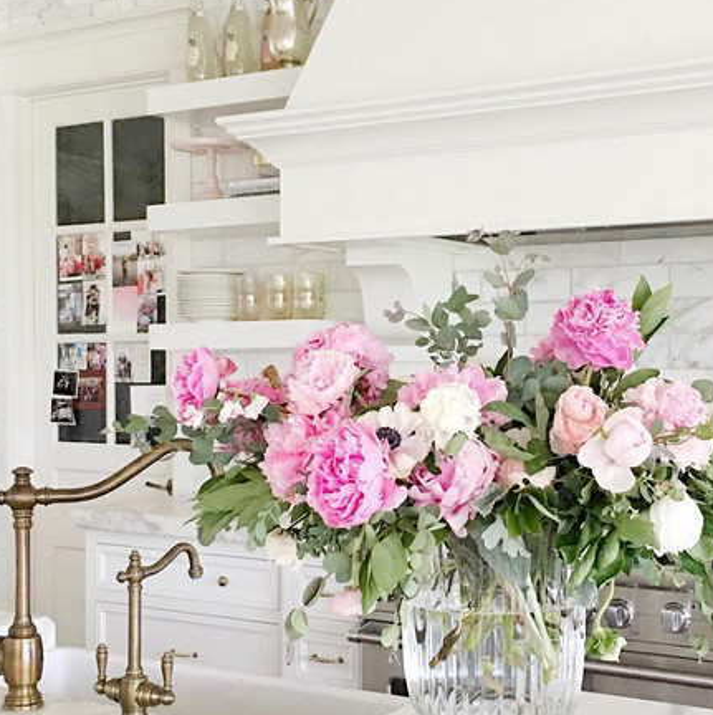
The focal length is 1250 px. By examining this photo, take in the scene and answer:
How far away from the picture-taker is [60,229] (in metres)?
4.82

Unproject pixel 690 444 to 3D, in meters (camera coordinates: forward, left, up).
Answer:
(1.02, -0.27, -0.07)

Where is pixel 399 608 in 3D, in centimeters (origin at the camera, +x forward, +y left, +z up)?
(116, -4, -23)

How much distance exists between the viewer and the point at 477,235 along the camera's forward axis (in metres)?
1.08

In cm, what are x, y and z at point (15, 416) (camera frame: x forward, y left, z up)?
(482, 129, -22)

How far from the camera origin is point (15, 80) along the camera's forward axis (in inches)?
190

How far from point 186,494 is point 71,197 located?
4.57ft

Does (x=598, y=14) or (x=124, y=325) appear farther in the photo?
(x=124, y=325)

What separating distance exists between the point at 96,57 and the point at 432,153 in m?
1.94

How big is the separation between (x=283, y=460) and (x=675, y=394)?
1.09 ft

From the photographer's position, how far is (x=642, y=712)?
5.13 feet

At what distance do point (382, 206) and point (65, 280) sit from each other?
6.58 ft

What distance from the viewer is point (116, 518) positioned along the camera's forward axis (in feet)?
12.0

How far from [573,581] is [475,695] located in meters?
0.15

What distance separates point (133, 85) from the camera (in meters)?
4.58

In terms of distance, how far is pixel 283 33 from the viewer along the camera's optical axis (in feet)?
12.3

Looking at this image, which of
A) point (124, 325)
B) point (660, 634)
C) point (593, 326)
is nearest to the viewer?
point (593, 326)

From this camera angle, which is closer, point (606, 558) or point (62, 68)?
point (606, 558)

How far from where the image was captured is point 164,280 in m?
4.50

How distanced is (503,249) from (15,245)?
160 inches

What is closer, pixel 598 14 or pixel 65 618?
pixel 598 14

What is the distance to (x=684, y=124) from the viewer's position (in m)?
2.74

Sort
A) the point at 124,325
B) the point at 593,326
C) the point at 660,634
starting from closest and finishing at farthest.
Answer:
the point at 593,326
the point at 660,634
the point at 124,325
